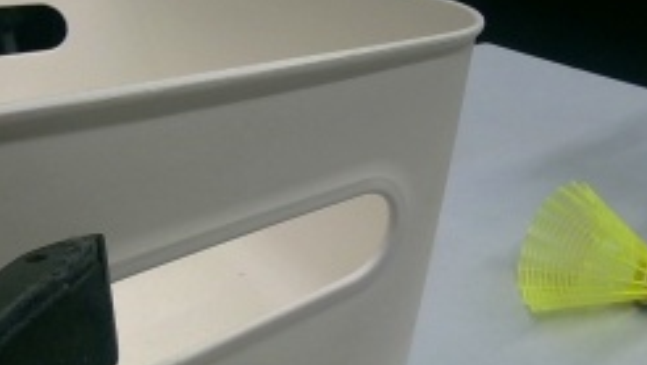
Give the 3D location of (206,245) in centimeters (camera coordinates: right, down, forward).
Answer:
(-2.5, 1.4, 12.3)

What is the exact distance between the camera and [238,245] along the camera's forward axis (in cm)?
30.8

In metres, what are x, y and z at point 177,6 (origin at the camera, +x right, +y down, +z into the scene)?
(-0.074, -0.089, 0.297)

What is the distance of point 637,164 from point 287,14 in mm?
333

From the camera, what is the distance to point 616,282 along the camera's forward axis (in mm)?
261

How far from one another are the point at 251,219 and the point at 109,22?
0.816 ft

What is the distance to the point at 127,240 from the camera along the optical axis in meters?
0.109

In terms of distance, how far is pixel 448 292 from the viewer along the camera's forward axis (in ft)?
0.948

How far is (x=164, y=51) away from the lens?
0.309 meters

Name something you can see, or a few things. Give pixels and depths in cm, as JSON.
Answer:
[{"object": "shuttlecock", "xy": [590, 256], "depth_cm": 26.3}]

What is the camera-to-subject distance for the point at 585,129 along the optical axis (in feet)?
1.620

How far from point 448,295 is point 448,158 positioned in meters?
0.137

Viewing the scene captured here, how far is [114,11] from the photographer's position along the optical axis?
1.076ft

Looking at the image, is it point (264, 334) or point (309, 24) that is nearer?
point (264, 334)

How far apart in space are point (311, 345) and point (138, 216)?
7.2cm

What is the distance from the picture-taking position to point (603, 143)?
1.537 ft

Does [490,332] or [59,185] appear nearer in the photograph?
[59,185]

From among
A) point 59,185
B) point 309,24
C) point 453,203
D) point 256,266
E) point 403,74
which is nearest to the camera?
point 59,185
